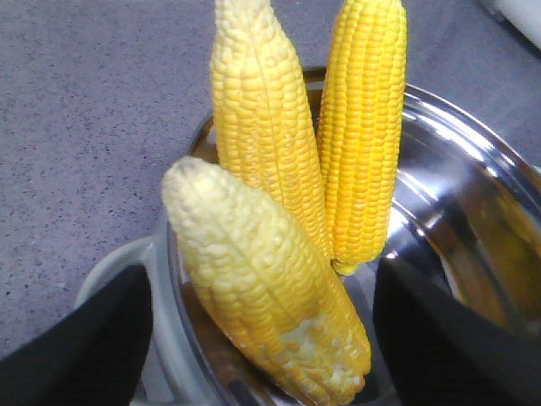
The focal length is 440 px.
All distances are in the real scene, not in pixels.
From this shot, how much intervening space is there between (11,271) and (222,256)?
8.65 inches

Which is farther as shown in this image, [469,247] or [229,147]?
[469,247]

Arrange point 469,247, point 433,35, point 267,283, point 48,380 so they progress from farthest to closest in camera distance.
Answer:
1. point 433,35
2. point 469,247
3. point 267,283
4. point 48,380

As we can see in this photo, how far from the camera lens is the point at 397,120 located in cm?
24.0

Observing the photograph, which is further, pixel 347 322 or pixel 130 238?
pixel 130 238

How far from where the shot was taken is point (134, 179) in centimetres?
34.8

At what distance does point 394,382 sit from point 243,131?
11.1 cm

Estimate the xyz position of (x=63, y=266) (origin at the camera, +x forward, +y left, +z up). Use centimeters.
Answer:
(29.6, 13.7, -4.2)

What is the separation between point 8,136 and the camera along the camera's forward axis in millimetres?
335

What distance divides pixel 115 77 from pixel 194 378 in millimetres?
317

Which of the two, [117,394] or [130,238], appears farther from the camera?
[130,238]

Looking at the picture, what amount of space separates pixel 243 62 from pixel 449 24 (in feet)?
1.930

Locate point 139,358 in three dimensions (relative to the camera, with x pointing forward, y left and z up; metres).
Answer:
(0.109, 0.031, -0.037)

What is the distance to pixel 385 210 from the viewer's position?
0.253m

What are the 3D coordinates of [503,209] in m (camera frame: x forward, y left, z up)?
(0.274, -0.141, -0.004)

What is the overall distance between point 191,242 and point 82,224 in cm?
22.3

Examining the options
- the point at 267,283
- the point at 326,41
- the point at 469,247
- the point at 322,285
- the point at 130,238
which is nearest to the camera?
the point at 267,283

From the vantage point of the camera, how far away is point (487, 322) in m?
0.087

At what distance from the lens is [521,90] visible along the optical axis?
1.981 feet

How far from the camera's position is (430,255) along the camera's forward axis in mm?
311

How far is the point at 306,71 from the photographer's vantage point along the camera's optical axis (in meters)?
0.247

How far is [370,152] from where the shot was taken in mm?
238

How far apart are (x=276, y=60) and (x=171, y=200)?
81mm
